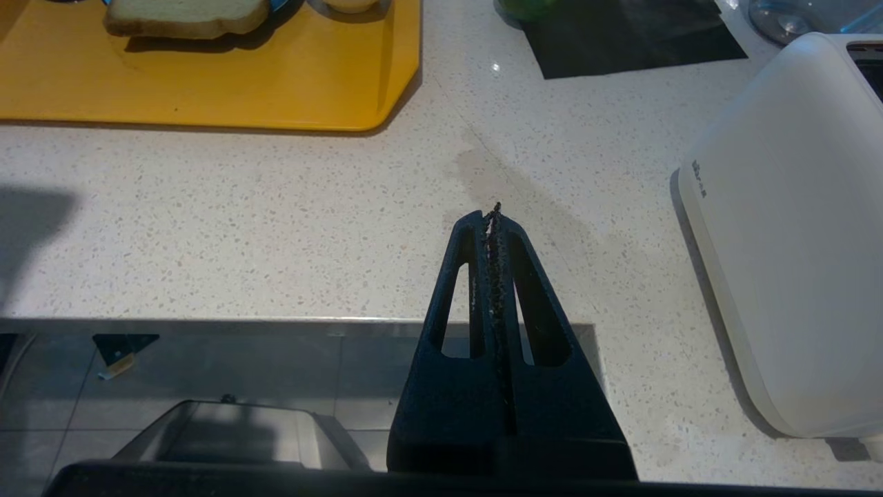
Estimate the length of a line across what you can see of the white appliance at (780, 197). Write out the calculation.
Physical span ≈ 24.1 cm
Opposite edges: (780, 53), (780, 430)
Span in the image = 430 - 53 = 377 px
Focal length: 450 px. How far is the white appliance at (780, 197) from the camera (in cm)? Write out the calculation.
Depth = focal length * physical span / span in the image = 450 * 24.1 / 377 = 28.8 cm
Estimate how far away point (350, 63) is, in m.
0.447
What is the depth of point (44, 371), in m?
1.088
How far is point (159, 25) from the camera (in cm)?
40.5
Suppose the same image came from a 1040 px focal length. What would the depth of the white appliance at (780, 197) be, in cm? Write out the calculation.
Depth = focal length * physical span / span in the image = 1040 * 24.1 / 377 = 66.5 cm
